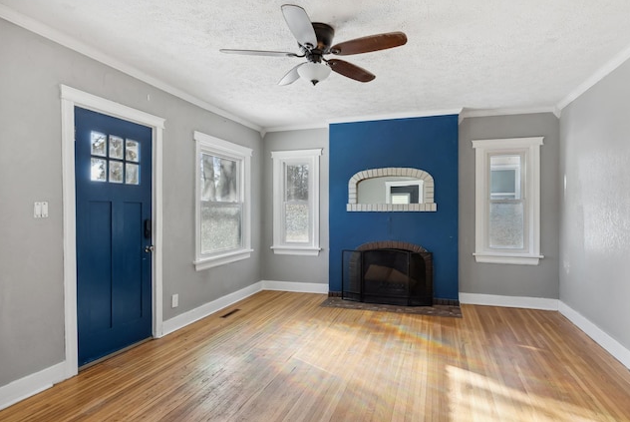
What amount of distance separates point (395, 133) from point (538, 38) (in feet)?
7.91

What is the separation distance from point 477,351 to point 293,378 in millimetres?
1765

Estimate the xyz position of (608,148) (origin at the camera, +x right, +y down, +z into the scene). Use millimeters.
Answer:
(2767, -593, 3396)

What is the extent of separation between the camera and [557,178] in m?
4.67

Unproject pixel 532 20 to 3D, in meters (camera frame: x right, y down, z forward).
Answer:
(1.53, -1.34, 2.53)

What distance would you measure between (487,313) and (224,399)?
11.3 ft

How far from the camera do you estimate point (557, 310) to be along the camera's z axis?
465 cm

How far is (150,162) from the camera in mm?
3641

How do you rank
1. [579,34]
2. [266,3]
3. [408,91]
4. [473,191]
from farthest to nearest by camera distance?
[473,191]
[408,91]
[579,34]
[266,3]

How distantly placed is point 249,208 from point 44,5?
3.48m

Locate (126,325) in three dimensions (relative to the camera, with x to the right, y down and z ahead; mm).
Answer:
(-1781, 1080, 3383)

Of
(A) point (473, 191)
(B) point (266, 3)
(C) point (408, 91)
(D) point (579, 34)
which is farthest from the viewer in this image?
(A) point (473, 191)

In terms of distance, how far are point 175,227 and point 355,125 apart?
2.90 meters

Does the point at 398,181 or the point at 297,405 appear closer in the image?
the point at 297,405

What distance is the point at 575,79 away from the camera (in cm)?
370

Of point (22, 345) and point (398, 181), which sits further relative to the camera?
point (398, 181)

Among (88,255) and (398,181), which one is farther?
(398,181)

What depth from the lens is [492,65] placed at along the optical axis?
10.9 feet

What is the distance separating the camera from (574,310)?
417 cm

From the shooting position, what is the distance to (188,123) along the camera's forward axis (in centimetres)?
419

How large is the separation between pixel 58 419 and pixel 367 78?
325cm

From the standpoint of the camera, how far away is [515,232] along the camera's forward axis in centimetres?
492

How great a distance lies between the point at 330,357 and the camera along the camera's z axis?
3243mm
